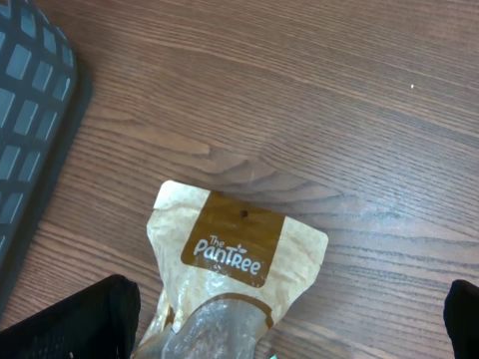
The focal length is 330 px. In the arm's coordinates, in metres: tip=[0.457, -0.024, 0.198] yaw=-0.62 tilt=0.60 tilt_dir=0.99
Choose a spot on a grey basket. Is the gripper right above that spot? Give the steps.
Grey basket: pixel (22, 61)
Where the gripper would land: (292, 252)
Offset right in the picture ≈ -0.189 m
Offset up in the picture ≈ 0.132 m
Picture right, in the arm's axes = (cos(yaw), sin(yaw)) = (cos(-0.62), sin(-0.62)) = (0.814, -0.581)
Picture up, in the arm's axes = (-sin(yaw), cos(yaw)) = (0.581, 0.814)
Move = offset right * picture right + offset up * picture up = -0.189 * (0.814, -0.581) + 0.132 * (0.581, 0.814) = (-0.077, 0.217) m
Goal = tip + move = (0.457, -0.024) + (-0.077, 0.217) = (0.380, 0.193) m
Distance to move = sqrt((-0.077)^2 + 0.217^2) = 0.230 m
Lined up (within 0.02 m)? 0.230 >= 0.02, so no
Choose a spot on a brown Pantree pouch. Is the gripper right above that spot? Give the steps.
Brown Pantree pouch: pixel (239, 254)
Where the gripper would land: (292, 252)
Offset right in the picture ≈ -0.041 m
Offset up in the picture ≈ -0.001 m
Picture right, in the arm's axes = (cos(yaw), sin(yaw)) = (cos(-0.62), sin(-0.62)) = (0.814, -0.581)
Picture up, in the arm's axes = (-sin(yaw), cos(yaw)) = (0.581, 0.814)
Move = offset right * picture right + offset up * picture up = -0.041 * (0.814, -0.581) + (-0.001) * (0.581, 0.814) = (-0.034, 0.023) m
Goal = tip + move = (0.457, -0.024) + (-0.034, 0.023) = (0.423, -0.001) m
Distance to move = sqrt((-0.034)^2 + 0.023^2) = 0.041 m
Lined up (within 0.02 m)? 0.041 >= 0.02, so no
